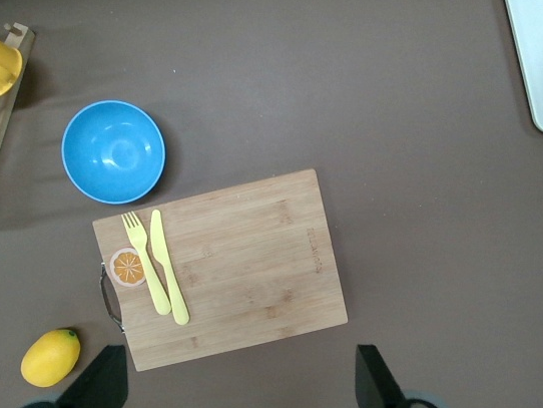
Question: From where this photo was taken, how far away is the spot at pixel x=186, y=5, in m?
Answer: 0.540 m

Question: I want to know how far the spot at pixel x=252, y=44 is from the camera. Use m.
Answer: 0.549 m

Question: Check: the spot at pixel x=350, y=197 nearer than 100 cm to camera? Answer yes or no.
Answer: yes

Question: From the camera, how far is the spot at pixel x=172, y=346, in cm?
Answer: 57.6 cm

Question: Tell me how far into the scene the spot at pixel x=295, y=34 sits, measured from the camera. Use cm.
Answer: 55.0 cm

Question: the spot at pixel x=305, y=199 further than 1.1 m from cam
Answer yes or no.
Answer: no

